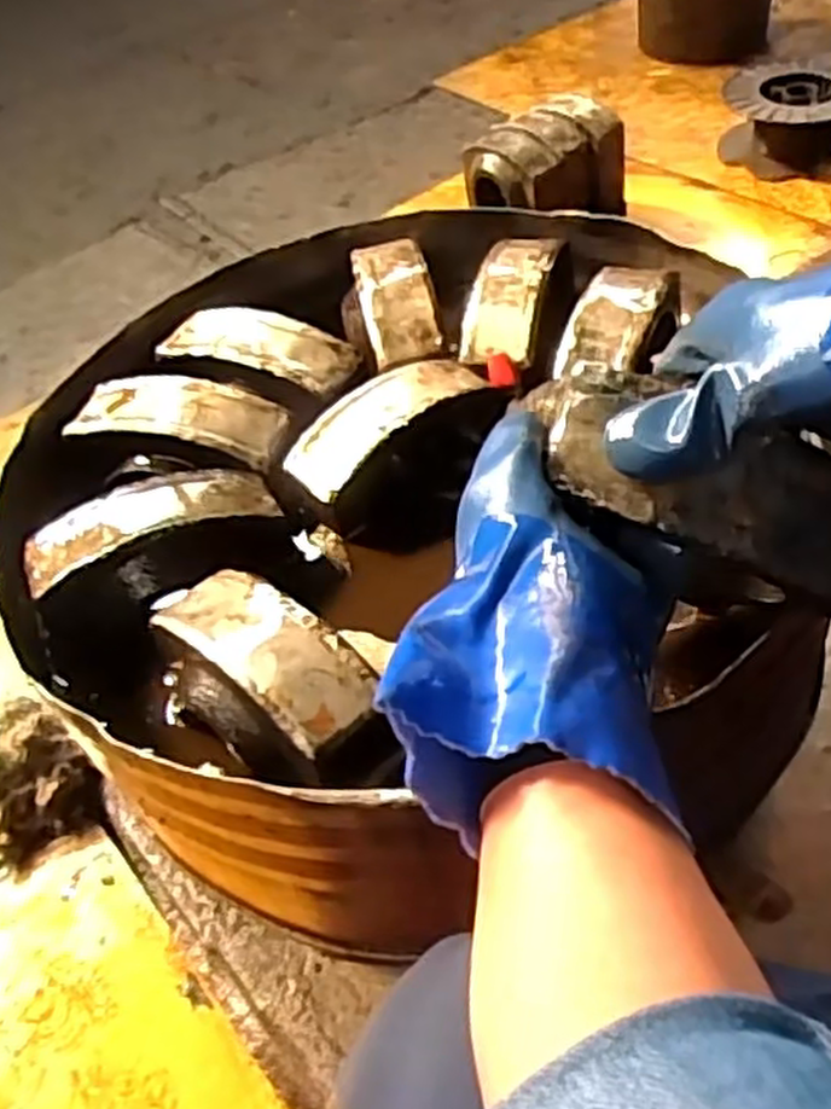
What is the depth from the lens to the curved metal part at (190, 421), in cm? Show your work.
Edges: (87, 399), (288, 434)
True span across the view ≈ 14.9 cm
Apparent span = sqrt((288 - 87)^2 + (434 - 399)^2) = 204 px
Focal length ≈ 960 px
Distance = focal length * true span / apparent span = 960 * 14.9 / 204 = 70.1 cm
